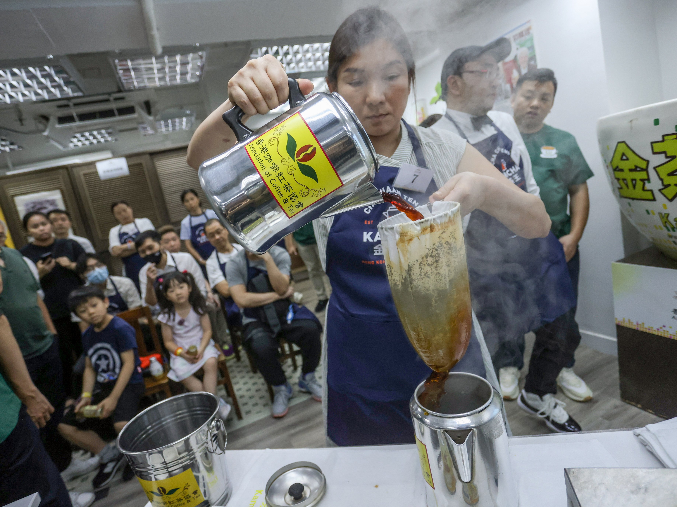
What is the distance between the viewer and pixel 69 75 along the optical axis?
14.2 feet

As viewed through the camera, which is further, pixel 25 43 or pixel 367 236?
pixel 25 43

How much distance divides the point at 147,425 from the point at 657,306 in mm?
1849

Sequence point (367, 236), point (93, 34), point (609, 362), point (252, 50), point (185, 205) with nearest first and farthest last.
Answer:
point (367, 236), point (609, 362), point (93, 34), point (252, 50), point (185, 205)

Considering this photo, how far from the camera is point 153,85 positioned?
18.5 ft

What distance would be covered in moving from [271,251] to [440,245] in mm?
2706

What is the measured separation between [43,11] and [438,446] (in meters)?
3.61

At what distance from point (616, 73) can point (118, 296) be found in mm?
4446

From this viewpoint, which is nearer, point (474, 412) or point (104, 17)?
point (474, 412)

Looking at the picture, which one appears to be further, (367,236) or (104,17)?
(104,17)

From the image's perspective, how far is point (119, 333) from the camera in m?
2.68

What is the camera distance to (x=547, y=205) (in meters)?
1.44

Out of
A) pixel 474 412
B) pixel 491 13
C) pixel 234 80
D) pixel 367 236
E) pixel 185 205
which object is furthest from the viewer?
pixel 185 205

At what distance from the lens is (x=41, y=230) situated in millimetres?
3567

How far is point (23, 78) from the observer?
13.9 ft

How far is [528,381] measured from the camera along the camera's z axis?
220 cm

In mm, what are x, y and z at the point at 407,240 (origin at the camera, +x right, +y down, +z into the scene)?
(123, -23, 641)

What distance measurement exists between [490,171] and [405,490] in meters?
0.86

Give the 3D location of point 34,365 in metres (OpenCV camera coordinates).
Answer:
(-2.08, 0.77, 2.47)

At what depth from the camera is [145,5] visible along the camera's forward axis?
2791 millimetres

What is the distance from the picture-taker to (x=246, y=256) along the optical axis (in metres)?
3.25

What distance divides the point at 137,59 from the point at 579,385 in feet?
18.3

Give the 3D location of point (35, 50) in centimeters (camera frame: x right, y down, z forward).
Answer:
(-248, -166, 296)
